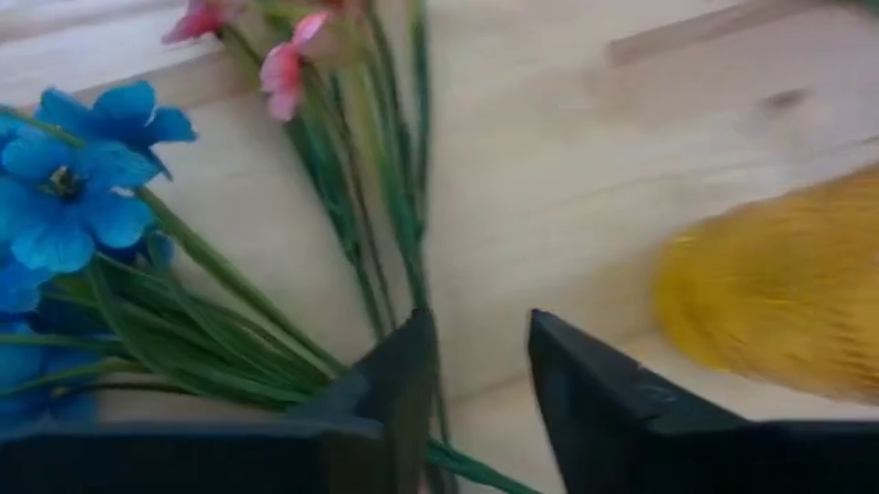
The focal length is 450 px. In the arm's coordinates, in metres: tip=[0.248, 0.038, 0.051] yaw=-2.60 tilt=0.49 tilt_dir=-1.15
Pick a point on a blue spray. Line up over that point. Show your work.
Blue spray: at (76, 185)
Going straight down, the gripper lands at: (459, 322)
Offset right in the picture ≈ -0.105 m
Offset up in the picture ≈ 0.036 m
Picture right, in the arm's axes = (cos(yaw), sin(yaw)) = (cos(-2.60), sin(-2.60)) = (-0.857, -0.516)
Picture up, in the arm's axes = (-sin(yaw), cos(yaw)) = (0.516, -0.857)
Move = offset right * picture right + offset up * picture up = -0.105 * (-0.857, -0.516) + 0.036 * (0.516, -0.857) = (0.109, 0.023) m
New position = tip + move = (0.248, 0.038) + (0.109, 0.023) = (0.357, 0.061) m
Length of the move = sqrt(0.109^2 + 0.023^2) = 0.111 m
Lined up before moving (within 0.02 m)? 0.111 >= 0.02, so no
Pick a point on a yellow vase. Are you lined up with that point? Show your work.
Yellow vase: at (776, 297)
Going straight down, the gripper lands at: (459, 322)
Offset right in the picture ≈ 0.082 m
Offset up in the picture ≈ 0.008 m
Picture right, in the arm's axes = (cos(yaw), sin(yaw)) = (cos(-2.60), sin(-2.60)) = (-0.857, -0.516)
Picture up, in the arm's axes = (-sin(yaw), cos(yaw)) = (0.516, -0.857)
Move = offset right * picture right + offset up * picture up = 0.082 * (-0.857, -0.516) + 0.008 * (0.516, -0.857) = (-0.066, -0.049) m
New position = tip + move = (0.248, 0.038) + (-0.066, -0.049) = (0.182, -0.011) m
Length of the move = sqrt((-0.066)^2 + (-0.049)^2) = 0.082 m
Lined up (within 0.02 m)? 0.082 >= 0.02, so no
